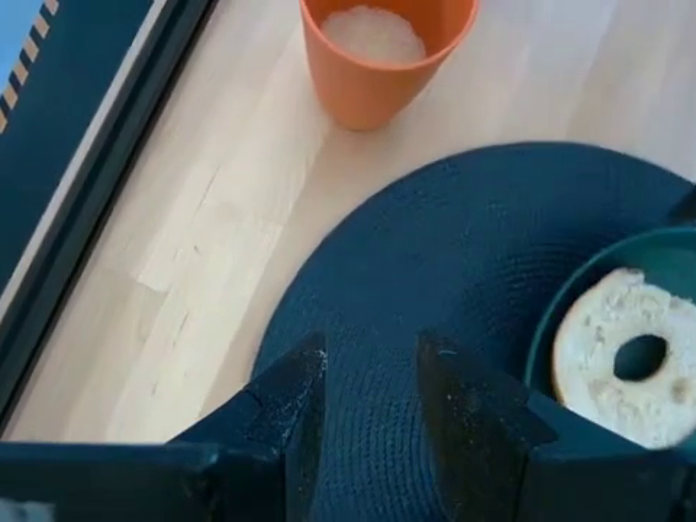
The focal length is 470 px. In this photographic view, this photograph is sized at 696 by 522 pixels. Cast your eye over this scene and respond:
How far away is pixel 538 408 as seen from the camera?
0.227 ft

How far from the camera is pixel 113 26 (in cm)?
30.5

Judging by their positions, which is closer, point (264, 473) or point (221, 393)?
point (264, 473)

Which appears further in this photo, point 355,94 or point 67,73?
point 67,73

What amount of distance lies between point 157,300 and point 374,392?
141 millimetres

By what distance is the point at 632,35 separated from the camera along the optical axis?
32.5cm

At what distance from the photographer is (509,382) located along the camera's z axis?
3.12 inches

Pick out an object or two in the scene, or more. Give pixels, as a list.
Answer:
- orange cup (383,60)

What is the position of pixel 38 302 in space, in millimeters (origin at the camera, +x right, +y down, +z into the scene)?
(-178, 24, 259)

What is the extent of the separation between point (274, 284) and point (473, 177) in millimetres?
141

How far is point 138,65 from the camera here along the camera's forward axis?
0.277m

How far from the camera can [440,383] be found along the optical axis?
8.9 cm

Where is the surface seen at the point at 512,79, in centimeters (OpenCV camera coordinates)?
(10.8, -12.0, 31.4)

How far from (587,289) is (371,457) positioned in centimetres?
16.1

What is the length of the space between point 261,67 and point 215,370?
192 mm

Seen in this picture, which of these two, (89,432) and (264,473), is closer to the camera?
(264,473)

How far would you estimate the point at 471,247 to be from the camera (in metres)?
0.294

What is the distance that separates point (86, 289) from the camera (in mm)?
273
